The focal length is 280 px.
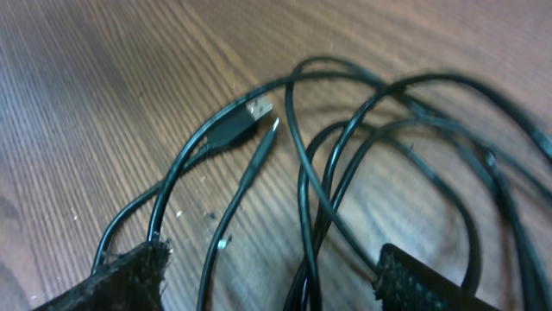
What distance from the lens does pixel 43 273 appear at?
149 millimetres

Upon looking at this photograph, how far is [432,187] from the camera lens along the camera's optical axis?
14.5cm

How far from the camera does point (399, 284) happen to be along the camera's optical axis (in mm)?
79

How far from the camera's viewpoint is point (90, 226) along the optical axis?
15.6cm

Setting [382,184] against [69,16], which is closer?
[382,184]

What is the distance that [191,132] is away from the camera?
173mm

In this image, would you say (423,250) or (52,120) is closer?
(423,250)

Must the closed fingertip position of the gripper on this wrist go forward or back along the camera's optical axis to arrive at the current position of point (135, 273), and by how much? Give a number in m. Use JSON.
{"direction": "back", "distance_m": 0.022}

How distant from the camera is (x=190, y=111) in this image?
0.590 feet

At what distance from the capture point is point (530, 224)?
0.13 m

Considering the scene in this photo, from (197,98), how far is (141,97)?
0.134 ft

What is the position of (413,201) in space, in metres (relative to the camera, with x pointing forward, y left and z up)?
(0.143, -0.072, -0.024)

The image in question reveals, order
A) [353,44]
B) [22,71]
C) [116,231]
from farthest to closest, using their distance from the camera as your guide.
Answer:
[22,71] > [353,44] > [116,231]

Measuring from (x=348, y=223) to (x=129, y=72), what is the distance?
17.8cm

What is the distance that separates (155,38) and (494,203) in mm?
239

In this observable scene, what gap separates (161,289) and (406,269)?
0.12 m

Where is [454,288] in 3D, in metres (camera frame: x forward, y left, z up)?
(0.063, -0.041, -0.031)

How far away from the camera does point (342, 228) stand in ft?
0.45

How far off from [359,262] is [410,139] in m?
0.07

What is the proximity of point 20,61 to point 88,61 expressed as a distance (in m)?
0.06

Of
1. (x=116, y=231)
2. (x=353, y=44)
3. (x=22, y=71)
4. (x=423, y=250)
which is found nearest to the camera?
(x=423, y=250)

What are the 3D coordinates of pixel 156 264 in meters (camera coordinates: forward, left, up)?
(0.085, 0.036, -0.034)

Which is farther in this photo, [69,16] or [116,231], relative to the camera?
[69,16]

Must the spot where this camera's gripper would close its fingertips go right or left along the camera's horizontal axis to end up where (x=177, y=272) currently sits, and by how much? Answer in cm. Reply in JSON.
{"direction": "left", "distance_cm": 4.9}

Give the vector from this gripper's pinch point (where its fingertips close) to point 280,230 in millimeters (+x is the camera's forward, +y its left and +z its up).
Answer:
(50, -4, -4)

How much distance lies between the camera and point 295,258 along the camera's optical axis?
13.8cm

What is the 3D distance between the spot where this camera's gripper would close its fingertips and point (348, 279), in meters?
0.06
